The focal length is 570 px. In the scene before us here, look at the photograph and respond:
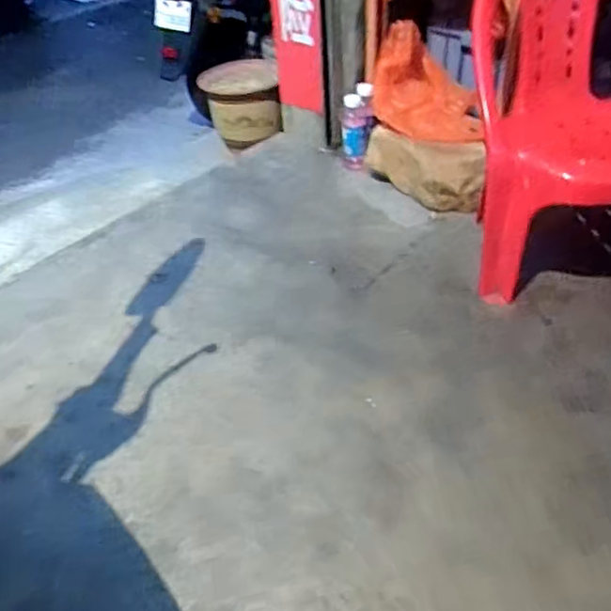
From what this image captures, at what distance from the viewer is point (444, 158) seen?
136.0 centimetres

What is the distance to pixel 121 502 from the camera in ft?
2.894

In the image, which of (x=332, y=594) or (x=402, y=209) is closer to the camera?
(x=332, y=594)

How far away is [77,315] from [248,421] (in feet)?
1.694

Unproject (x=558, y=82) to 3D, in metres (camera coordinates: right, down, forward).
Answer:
(0.538, -0.474, 1.210)

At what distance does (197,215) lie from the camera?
1500mm

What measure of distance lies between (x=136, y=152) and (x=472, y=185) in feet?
5.030

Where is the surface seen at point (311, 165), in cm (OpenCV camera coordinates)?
(1.7, -39.0, 159.3)

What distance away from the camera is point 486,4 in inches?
40.55

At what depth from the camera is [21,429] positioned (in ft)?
3.308

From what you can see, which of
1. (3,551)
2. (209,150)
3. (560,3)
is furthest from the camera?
(209,150)

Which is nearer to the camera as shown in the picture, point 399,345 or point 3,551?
point 3,551

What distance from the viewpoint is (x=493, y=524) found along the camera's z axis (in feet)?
2.596

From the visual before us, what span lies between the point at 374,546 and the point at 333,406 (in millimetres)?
245

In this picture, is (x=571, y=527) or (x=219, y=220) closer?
(x=571, y=527)

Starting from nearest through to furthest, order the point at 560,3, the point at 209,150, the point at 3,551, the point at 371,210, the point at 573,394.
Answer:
the point at 3,551 → the point at 573,394 → the point at 560,3 → the point at 371,210 → the point at 209,150

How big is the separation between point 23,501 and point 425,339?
754mm

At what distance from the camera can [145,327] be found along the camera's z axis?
1194 millimetres

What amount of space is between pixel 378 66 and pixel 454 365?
975 mm

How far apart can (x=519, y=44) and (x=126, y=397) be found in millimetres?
1096

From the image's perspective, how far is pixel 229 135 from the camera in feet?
6.464

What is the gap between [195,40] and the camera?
230.7 centimetres

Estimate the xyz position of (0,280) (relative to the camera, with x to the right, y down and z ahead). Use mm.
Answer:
(-754, -62, 1409)
